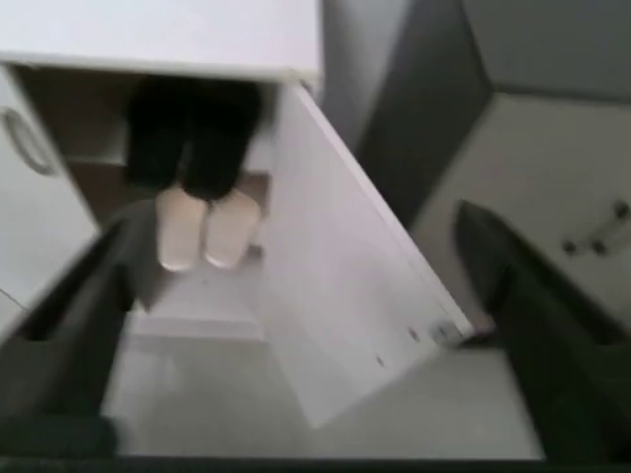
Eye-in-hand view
Q1. Which one is more in the foreground, point (383, 427) or point (196, 24)? Answer in JSON.
A1. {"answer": "point (196, 24)"}

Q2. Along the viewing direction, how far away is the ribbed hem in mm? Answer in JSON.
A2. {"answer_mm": null}

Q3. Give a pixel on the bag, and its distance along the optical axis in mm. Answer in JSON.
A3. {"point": null, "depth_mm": null}

Q4. Give a pixel on the black slippers, and its distance along the optical axis in mm. Answer in JSON.
A4. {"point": [189, 132], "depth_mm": 644}

